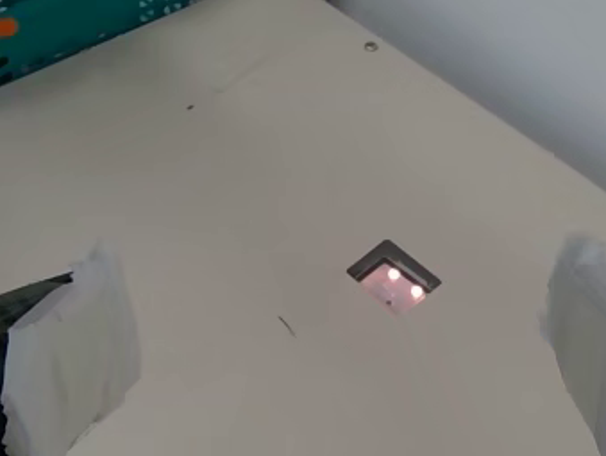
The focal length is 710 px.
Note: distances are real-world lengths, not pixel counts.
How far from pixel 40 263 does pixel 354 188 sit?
0.264 m

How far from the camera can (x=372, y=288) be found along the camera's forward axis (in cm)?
56.0

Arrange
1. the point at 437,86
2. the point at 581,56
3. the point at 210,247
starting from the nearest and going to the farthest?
the point at 210,247, the point at 581,56, the point at 437,86

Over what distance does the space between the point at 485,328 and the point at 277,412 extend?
0.575ft

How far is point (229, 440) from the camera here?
478mm

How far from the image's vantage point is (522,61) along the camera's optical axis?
2.286 feet

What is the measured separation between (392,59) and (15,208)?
39.3 cm

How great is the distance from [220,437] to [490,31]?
482 mm

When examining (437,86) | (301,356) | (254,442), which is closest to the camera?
(254,442)

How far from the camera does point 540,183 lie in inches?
25.21

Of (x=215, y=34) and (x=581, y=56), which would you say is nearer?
(x=581, y=56)

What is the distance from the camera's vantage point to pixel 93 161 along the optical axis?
642mm

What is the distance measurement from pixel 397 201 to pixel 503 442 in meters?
0.235

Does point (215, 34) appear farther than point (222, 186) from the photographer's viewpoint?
Yes

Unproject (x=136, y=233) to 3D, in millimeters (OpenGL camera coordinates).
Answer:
(-134, -6, -592)

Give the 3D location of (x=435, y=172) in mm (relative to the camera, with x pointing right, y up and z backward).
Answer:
(122, 51, -645)

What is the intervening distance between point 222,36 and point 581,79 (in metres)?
0.366

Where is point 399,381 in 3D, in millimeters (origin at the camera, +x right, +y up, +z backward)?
(71, -114, -508)

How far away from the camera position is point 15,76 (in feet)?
2.320

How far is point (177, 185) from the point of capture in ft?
2.059

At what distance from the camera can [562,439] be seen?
47.8 cm

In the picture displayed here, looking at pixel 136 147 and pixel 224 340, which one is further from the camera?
pixel 136 147

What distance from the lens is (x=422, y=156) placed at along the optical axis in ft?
2.154
